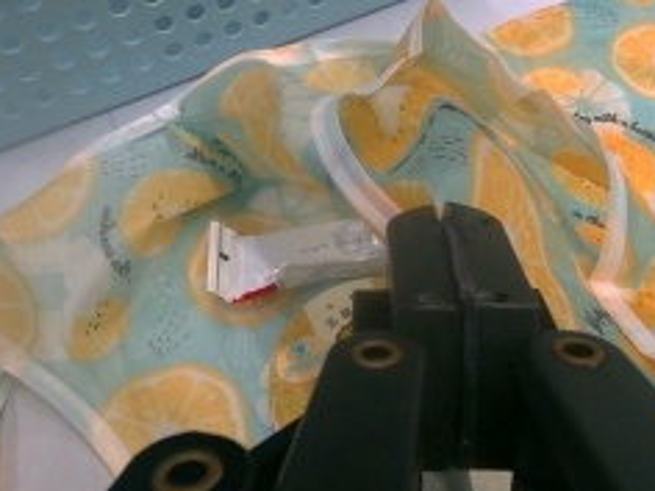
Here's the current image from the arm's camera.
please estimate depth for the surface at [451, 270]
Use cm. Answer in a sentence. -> The photo places the surface at [451, 270] at a depth of 9.4 centimeters.
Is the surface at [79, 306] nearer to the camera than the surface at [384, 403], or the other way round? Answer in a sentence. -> Measured from the camera, the closer of the surface at [384, 403] and the surface at [79, 306] is the surface at [384, 403].
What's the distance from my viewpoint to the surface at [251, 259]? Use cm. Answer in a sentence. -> From where the picture was taken, the surface at [251, 259] is about 23.3 centimeters away.
